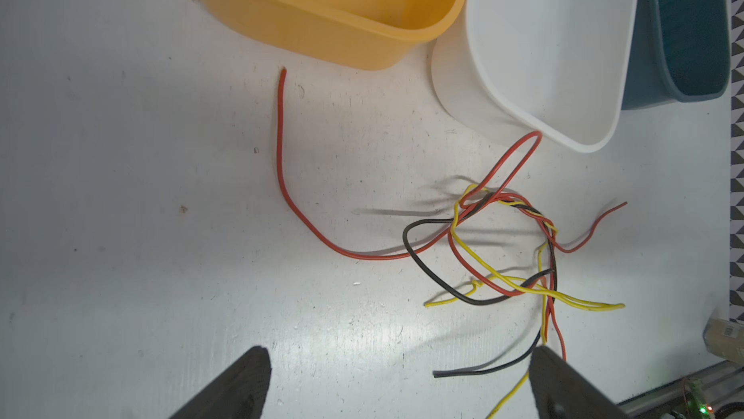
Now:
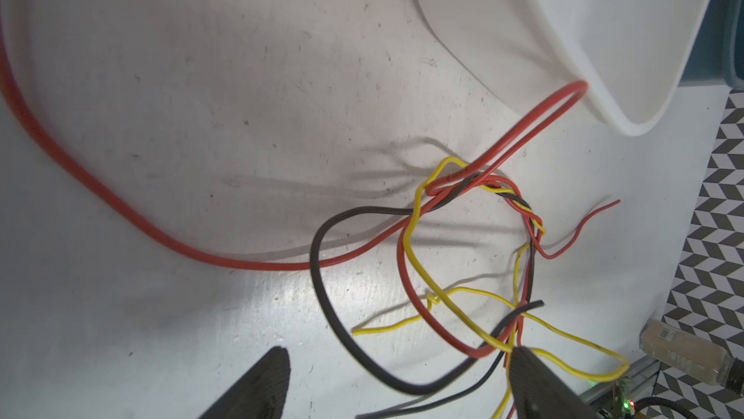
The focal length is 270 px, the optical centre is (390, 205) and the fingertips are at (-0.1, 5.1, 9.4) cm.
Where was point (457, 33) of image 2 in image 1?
[464, 115]
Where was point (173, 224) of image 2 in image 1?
[332, 236]
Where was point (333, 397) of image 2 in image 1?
[417, 352]
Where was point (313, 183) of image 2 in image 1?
[394, 209]
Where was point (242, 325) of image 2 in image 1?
[363, 294]
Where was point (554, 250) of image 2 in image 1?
[572, 246]
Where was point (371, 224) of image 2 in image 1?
[428, 232]
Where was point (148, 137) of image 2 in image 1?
[322, 194]
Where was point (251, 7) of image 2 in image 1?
[360, 126]
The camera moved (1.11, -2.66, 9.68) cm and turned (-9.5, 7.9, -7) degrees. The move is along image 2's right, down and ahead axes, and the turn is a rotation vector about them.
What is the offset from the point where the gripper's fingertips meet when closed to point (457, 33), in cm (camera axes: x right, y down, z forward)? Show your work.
Same point in image 1: (464, 115)
Lens distortion: small
Without the rotation = (464, 115) rotated by (9.5, -7.9, 7) degrees = (442, 74)
Disparity in y = 74 − 33 = 41 px
Pixels from centre = 74 − 205 = -131 px
Depth = (focal length × move down − pixels from centre × move ahead) / disparity = (270 × (-2.66) − (-131) × 9.68) / 41 = (-718.2 − (-1268.08)) / 41 = 549.88 / 41 = 13.4 cm
Right of the camera ≈ 3.3 cm
Down from the camera ≈ -8.0 cm
Offset = (right, down, depth) − fingertips = (3.3, -8.0, 13.4) − (-0.1, 5.1, 9.4) = (3.4, -13.1, 4.0) cm
If I closed now, would that point be between the fingertips? no
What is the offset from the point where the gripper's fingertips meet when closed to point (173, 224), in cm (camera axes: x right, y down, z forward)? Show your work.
Same point in image 1: (332, 236)
Lens distortion: small
Without the rotation = (332, 236) rotated by (9.5, -7.9, 7) degrees = (291, 182)
Disparity in x = 291 − 173 = 118 px
Pixels from centre = 291 − 390 = -99 px
Depth = (focal length × move right − pixels from centre × move ahead) / disparity = (270 × 1.11 − (-99) × 9.68) / 118 = (299.7 − (-958.32)) / 118 = 1258.02 / 118 = 10.7 cm
Right of the camera = (x − centre x) × depth / focal length = (173 − 390) × 10.7 / 270 = -8.6 cm
Down from the camera = (y − centre y) × depth / focal length = (224 − 205) × 10.7 / 270 = 0.8 cm
Offset = (right, down, depth) − fingertips = (-8.6, 0.8, 10.7) − (-0.1, 5.1, 9.4) = (-8.5, -4.3, 1.3) cm
If I closed now, would that point be between the fingertips? no
